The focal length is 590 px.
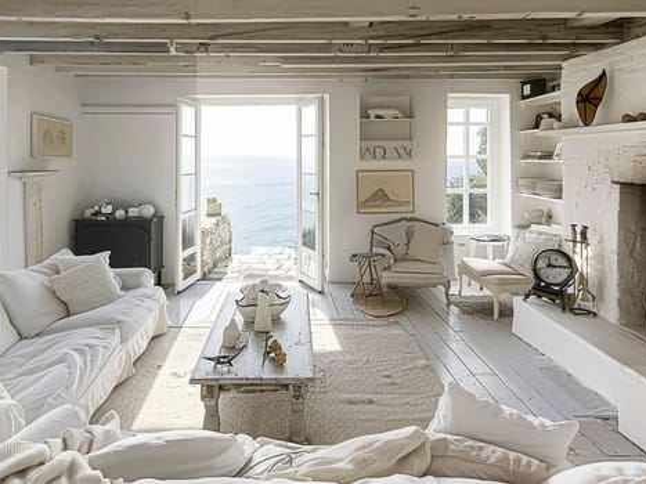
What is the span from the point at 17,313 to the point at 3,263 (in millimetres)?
1589

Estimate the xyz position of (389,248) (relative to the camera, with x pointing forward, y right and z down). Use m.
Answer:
(6.48, 0.71, 0.07)

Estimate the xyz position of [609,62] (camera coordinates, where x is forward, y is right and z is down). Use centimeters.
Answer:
(452, 211, -132)

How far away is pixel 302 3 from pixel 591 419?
111 inches

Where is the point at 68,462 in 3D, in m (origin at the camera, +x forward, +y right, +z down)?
(1.41, -0.62, 0.54)

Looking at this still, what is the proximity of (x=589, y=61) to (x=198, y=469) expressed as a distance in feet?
14.8

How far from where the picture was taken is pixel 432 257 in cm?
636

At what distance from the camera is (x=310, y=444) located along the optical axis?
3.00m

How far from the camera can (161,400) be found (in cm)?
349

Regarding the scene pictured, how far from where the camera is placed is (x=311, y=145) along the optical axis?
6657 mm

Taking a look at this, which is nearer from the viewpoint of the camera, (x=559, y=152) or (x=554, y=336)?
(x=554, y=336)

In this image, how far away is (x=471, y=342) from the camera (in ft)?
15.8

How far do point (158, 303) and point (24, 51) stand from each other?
2265 mm

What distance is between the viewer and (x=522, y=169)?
7.09m

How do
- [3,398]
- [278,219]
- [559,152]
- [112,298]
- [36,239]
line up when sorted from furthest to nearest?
[278,219] → [559,152] → [36,239] → [112,298] → [3,398]

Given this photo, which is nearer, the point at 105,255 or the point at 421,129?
the point at 105,255

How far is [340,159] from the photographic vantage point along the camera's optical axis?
6907 millimetres

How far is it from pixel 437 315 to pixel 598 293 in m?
1.50

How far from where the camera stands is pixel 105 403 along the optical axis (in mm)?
3433

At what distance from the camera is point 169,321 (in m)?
5.26

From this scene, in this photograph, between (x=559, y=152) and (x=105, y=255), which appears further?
(x=559, y=152)

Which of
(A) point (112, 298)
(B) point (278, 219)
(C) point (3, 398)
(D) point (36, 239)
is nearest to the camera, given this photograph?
(C) point (3, 398)

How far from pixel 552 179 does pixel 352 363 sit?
3904mm
